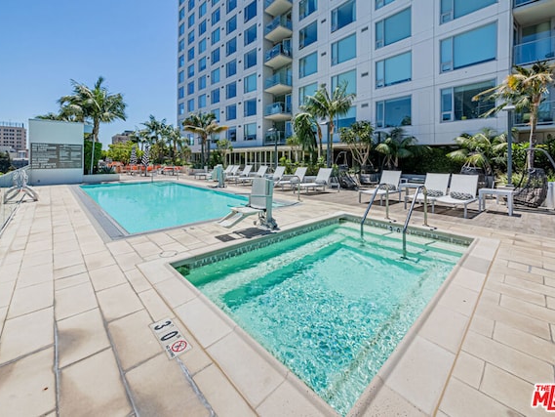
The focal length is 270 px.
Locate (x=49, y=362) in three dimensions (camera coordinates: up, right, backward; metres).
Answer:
(-1.11, -1.65, -1.89)

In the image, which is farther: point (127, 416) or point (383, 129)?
point (383, 129)

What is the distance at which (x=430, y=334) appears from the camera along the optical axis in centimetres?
229

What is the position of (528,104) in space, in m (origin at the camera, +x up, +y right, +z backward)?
(3.77, 9.01, -10.19)

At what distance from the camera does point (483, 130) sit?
13169 mm

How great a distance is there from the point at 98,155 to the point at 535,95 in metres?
24.4

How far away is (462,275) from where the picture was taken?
3487 mm

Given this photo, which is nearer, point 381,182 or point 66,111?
point 381,182

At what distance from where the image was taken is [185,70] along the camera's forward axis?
3562cm

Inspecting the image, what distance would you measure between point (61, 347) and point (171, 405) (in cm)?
117

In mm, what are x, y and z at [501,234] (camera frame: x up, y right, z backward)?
(-498, 4232, -5328)

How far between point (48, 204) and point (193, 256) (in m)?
7.93

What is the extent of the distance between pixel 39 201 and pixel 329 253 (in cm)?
1036

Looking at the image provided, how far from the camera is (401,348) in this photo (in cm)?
212

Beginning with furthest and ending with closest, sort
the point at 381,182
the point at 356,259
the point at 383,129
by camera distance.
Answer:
1. the point at 383,129
2. the point at 381,182
3. the point at 356,259

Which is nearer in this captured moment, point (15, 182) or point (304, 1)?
point (15, 182)

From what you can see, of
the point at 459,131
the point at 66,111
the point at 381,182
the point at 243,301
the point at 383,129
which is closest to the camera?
the point at 243,301

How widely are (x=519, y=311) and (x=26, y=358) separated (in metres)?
4.22

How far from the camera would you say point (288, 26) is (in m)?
22.7

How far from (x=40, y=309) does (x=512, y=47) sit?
18.5 metres

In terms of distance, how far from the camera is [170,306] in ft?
8.75

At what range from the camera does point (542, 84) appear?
9.43 m

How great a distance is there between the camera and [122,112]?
803 inches
